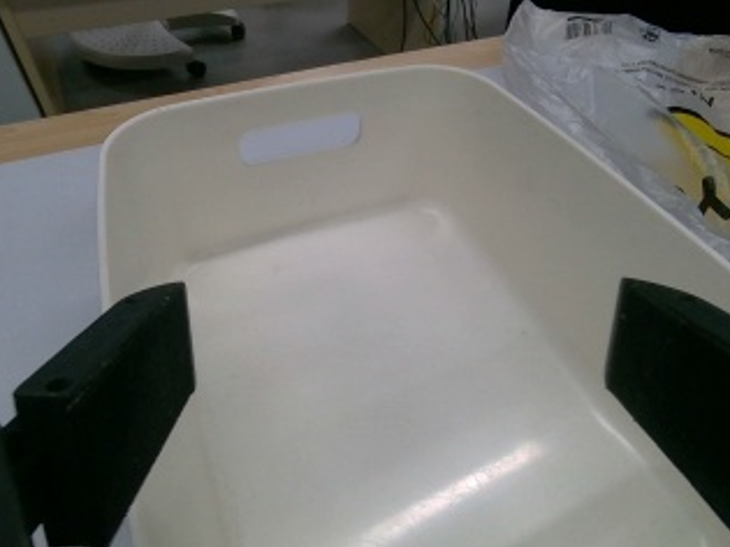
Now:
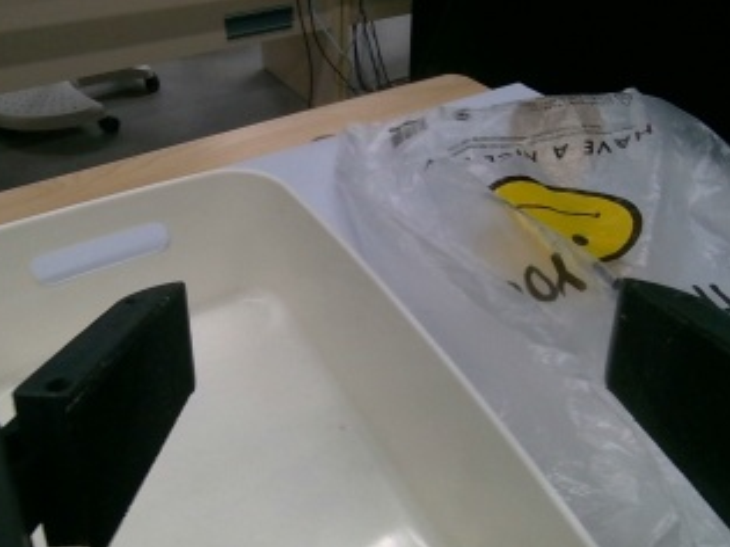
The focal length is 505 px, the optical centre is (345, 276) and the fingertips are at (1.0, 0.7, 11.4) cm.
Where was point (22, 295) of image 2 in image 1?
[226, 172]
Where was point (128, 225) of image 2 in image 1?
[328, 113]
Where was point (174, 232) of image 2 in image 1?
[366, 127]
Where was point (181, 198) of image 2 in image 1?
[381, 90]
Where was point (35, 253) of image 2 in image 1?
[247, 129]
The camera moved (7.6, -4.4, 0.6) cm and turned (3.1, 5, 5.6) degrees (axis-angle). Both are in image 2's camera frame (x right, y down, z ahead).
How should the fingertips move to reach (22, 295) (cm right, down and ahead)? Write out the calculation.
Match in image 1: (226, 172)
Lens distortion: small
Corrected for the turn = (226, 172) rotated by (-3.1, -5, -5.6) degrees = (171, 212)
Shift in x = 171 - 22 = 149 px
Pixels from centre = 171 - 345 = -174 px
Depth = (focal length × move right - pixels from centre × move ahead) / shift = (505 × 7.6 - (-174) × 0.6) / 149 = (3838 - (-104.4)) / 149 = 3942.4 / 149 = 26.5 cm
Right of the camera ≈ -17.2 cm
Down from the camera ≈ 1.0 cm
From the fingertips = (right, down, depth) - fingertips = (-17.2, 1.0, 26.5) - (1.0, 0.7, 11.4) = (-18.2, 0.3, 15.1) cm
Between the fingers? no
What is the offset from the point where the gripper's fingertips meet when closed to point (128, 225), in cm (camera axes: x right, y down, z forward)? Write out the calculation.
Match in image 1: (328, 113)
Lens distortion: small
Corrected for the turn = (328, 113) rotated by (-3.1, -5, -5.6) degrees = (270, 146)
Shift in x = 270 - 128 = 142 px
Pixels from centre = 270 - 345 = -75 px
Depth = (focal length × move right - pixels from centre × move ahead) / shift = (505 × 7.6 - (-75) × 0.6) / 142 = (3838 - (-45)) / 142 = 3883 / 142 = 27.3 cm
Right of the camera = (x - centre x) × depth / focal length = (128 - 345) × 27.3 / 505 = -11.7 cm
Down from the camera = (y - centre y) × depth / focal length = (225 - 276) × 27.3 / 505 = -2.8 cm
From the fingertips = (right, down, depth) - fingertips = (-11.7, -2.8, 27.3) - (1.0, 0.7, 11.4) = (-12.7, -3.5, 15.9) cm
Between the fingers? no
